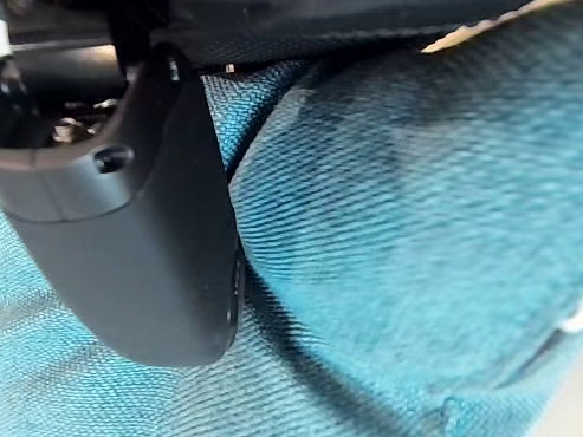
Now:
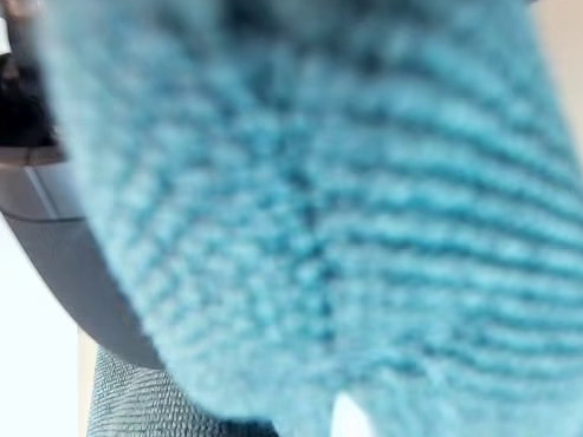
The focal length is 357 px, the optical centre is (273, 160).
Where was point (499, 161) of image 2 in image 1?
moved
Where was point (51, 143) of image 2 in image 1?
on the gripper
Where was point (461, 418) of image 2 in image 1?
out of view
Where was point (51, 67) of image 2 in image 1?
moved
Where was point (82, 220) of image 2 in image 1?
moved
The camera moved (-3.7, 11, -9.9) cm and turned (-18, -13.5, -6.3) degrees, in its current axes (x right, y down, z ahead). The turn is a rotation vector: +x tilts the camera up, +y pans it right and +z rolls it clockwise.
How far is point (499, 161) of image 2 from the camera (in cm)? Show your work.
Match in image 1: it moved, so can't triangulate
Estimated depth: about 5.4 cm
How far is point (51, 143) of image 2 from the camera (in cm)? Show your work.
Match in image 1: it moves with the camera, so can't triangulate
Estimated depth: about 5.5 cm
